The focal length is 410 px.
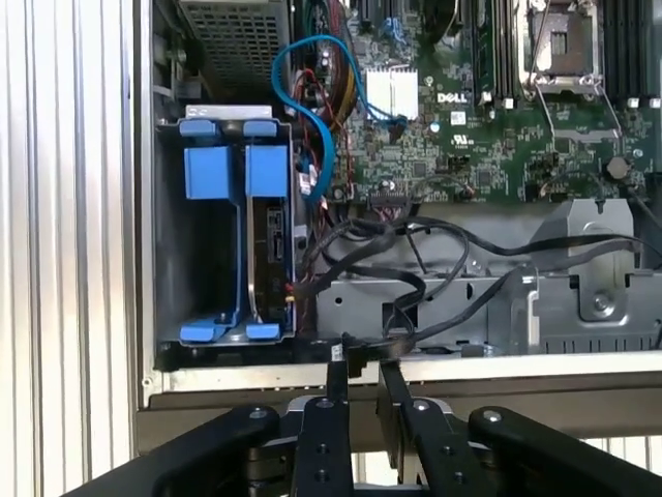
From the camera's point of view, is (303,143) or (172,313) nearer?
(172,313)

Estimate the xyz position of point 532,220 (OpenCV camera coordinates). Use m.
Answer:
(0.187, -0.031, 0.377)

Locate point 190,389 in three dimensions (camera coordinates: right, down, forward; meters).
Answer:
(-0.066, 0.064, 0.194)

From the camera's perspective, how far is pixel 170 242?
0.23 meters

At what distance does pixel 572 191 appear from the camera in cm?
36.6

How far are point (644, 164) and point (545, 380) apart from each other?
0.925ft

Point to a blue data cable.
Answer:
(311,115)

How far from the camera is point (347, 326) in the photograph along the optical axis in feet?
0.89

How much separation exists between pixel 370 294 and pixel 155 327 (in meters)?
0.14

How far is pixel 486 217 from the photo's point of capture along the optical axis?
374 mm

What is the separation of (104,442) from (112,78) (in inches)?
12.31

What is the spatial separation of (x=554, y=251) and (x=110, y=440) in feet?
1.27

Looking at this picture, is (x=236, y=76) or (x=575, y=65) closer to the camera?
(x=236, y=76)

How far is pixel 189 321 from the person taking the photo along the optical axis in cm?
25.4

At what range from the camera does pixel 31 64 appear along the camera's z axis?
34.5 cm

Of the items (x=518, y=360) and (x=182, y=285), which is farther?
(x=182, y=285)

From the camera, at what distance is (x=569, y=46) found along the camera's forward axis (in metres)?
0.37

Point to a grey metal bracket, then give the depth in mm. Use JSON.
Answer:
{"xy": [583, 300], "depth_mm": 283}

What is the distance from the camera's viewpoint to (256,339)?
212 millimetres
